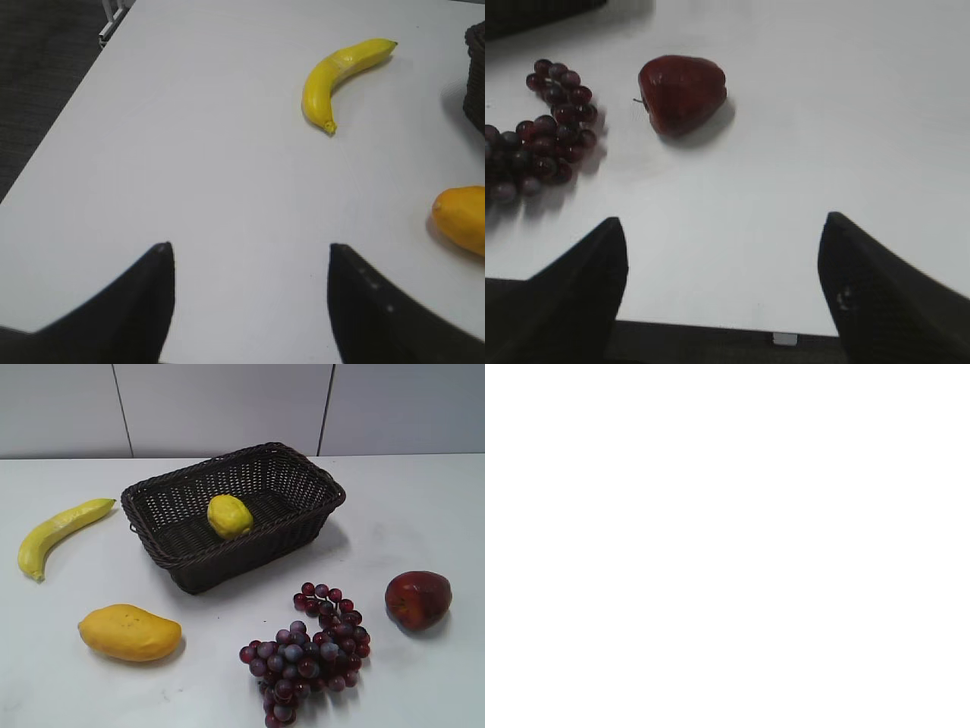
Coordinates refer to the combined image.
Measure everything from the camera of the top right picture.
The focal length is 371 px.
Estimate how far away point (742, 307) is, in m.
0.297
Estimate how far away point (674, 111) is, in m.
0.317
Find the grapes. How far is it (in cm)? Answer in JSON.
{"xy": [541, 129], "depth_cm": 31.4}
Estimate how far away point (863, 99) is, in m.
0.379
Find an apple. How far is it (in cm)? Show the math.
Position in the image: (681, 93)
Edge pixels: (645, 107), (724, 73)
Size in the image = √((724 − 645)² + (107 − 73)²) = 86 px
Physical size ≈ 7.7 cm
Depth = focal length × physical size / size in the image = 371 × 7.7 / 86 = 33.2 cm
